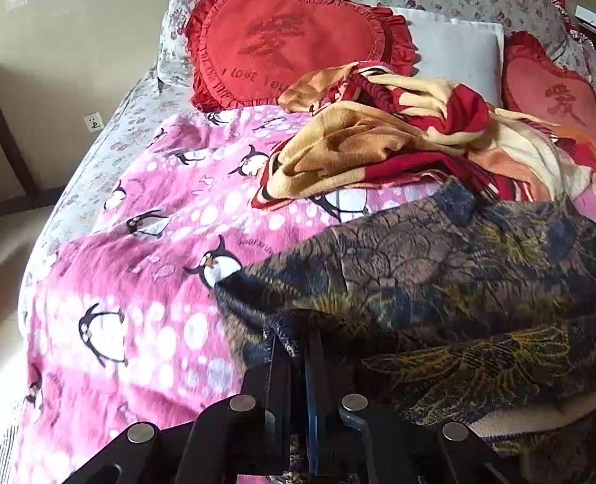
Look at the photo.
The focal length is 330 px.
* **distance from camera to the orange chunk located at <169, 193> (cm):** Orange chunk not visible.
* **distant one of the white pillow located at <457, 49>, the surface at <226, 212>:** white pillow located at <457, 49>
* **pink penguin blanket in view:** Yes.
